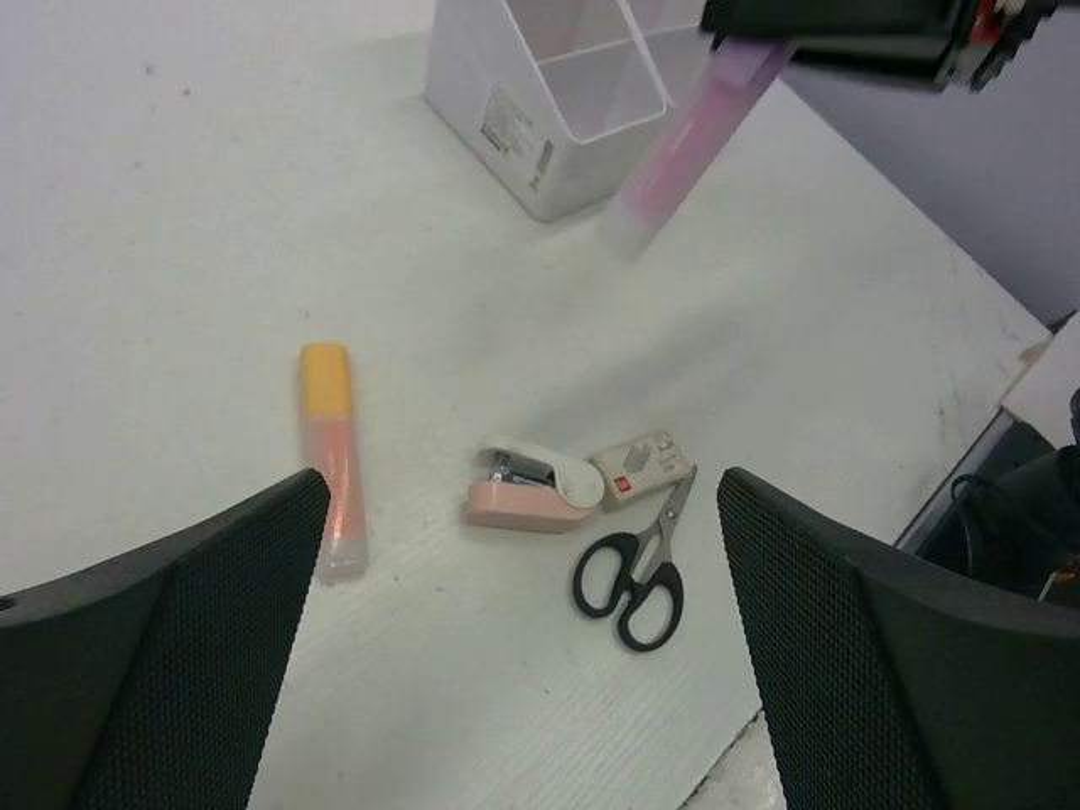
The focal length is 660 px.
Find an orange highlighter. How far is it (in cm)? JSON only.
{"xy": [324, 361], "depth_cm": 32.8}
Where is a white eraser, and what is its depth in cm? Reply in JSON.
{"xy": [647, 464], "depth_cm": 36.3}
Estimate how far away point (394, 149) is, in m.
0.44
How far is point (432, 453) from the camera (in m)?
0.34
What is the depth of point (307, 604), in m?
0.29
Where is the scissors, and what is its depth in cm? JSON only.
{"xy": [662, 574], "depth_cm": 34.3}
